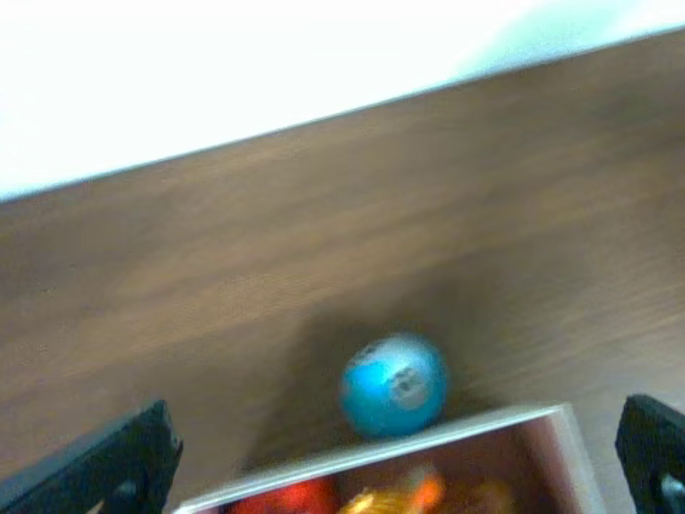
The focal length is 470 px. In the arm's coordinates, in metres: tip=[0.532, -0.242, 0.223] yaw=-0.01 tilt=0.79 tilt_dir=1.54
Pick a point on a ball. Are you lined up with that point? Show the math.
Ball: pixel (411, 399)
Spot straight below the gripper: (394, 419)
Offset right in the image ≈ 0.010 m
Offset up in the image ≈ 0.011 m
Image right, in the arm's axes = (cos(yaw), sin(yaw)) = (cos(-0.01), sin(-0.01)) = (1.000, -0.010)
Image up, in the arm's axes = (-sin(yaw), cos(yaw)) = (0.010, 1.000)
Move = offset right * image right + offset up * image up = 0.010 * (1.000, -0.010) + 0.011 * (0.010, 1.000) = (0.010, 0.011) m
New position = tip + move = (0.532, -0.242) + (0.010, 0.011) = (0.542, -0.231) m
Distance to move = sqrt(0.010^2 + 0.011^2) = 0.015 m
Lined up (within 0.02 m)? 0.015 < 0.02, so yes
